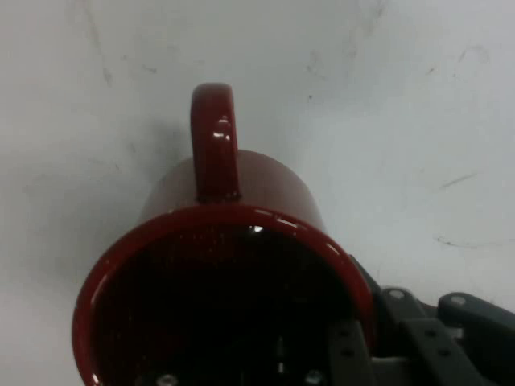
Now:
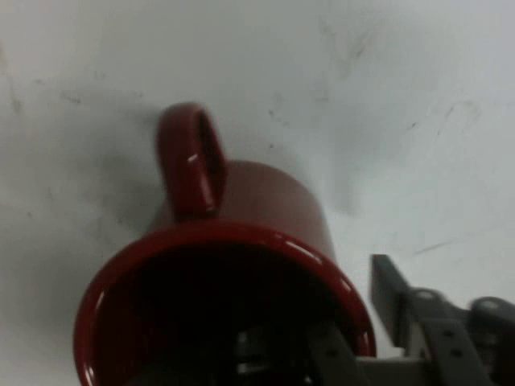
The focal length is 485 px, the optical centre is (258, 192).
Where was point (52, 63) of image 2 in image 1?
[135, 41]
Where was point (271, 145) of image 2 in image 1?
[310, 97]
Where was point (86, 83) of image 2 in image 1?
[161, 54]
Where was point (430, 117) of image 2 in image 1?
[446, 63]
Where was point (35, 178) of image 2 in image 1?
[122, 137]
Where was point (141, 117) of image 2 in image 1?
[203, 79]
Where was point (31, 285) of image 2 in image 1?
[119, 229]
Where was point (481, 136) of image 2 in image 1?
[492, 76]
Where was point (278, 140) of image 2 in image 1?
[315, 91]
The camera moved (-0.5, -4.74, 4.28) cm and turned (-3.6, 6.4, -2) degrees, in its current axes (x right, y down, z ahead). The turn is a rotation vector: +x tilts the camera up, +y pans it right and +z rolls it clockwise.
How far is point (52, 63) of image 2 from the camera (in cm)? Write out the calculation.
Match in image 1: (135, 41)
Lens distortion: small
Without the rotation = (135, 41) rotated by (3.6, -6.4, 2) degrees = (78, -5)
Shift in y = -5 - 63 = -68 px
Pixels from centre = -5 - 192 = -197 px
Depth = (focal length × move down - pixels from centre × move ahead) / shift = (485 × (-4.74) - (-197) × 4.28) / (-68) = (-2298.9 - (-843.16)) / (-68) = -1455.74 / (-68) = 21.4 cm
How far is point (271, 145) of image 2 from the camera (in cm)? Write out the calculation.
Match in image 1: (310, 97)
Lens distortion: small
Without the rotation = (310, 97) rotated by (3.6, -6.4, 2) degrees = (260, 67)
Shift in y = 67 - 145 = -78 px
Pixels from centre = 67 - 192 = -125 px
Depth = (focal length × move down - pixels from centre × move ahead) / shift = (485 × (-4.74) - (-125) × 4.28) / (-78) = (-2298.9 - (-535)) / (-78) = -1763.9 / (-78) = 22.6 cm
